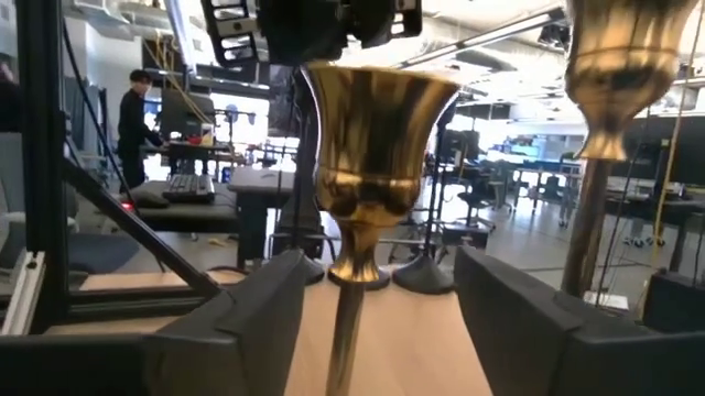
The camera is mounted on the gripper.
(1) With the spot at (514, 343) as zero, what's the depth of the spot at (198, 199)? No need to be exact.
Solution: ~40 inches
(2) What's the distance to the spot at (593, 197) from the camera position? No need to be exact.
Solution: ~4 inches
(3) Along the viewing direction, how far away is the spot at (19, 47)? No need to be exact.
Solution: ~17 inches
(4) the depth at the spot at (486, 145)? No need to be exact.
Solution: ~201 inches
(5) Can you estimate how far the spot at (198, 199) is from the spot at (19, 47)? No need to be exact.
Solution: ~27 inches
